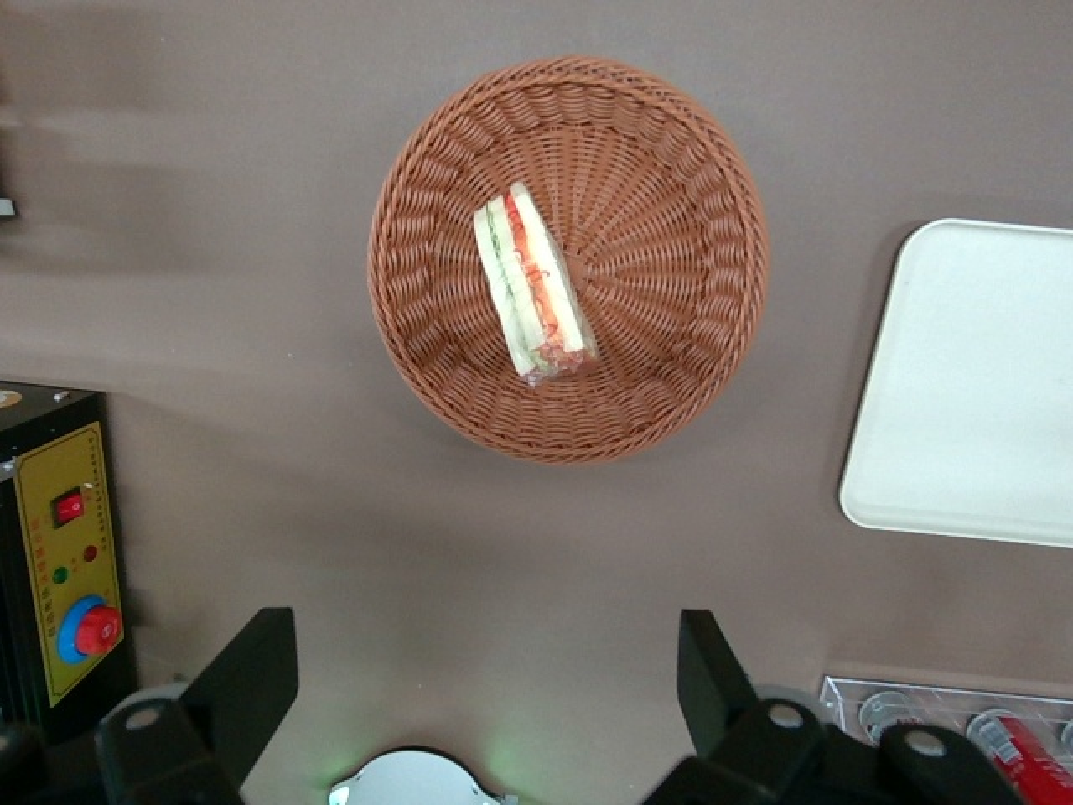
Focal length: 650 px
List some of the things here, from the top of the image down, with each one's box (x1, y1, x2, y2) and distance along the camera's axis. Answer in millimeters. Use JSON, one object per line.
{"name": "brown wicker basket", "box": [369, 57, 768, 463], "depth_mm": 497}
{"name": "wrapped sandwich", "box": [474, 183, 597, 386], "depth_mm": 422}
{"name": "white tray", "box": [840, 220, 1073, 547], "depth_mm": 551}
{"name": "black yellow control box", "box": [0, 381, 137, 743], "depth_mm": 552}
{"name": "red soda can", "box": [966, 709, 1073, 805], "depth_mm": 605}

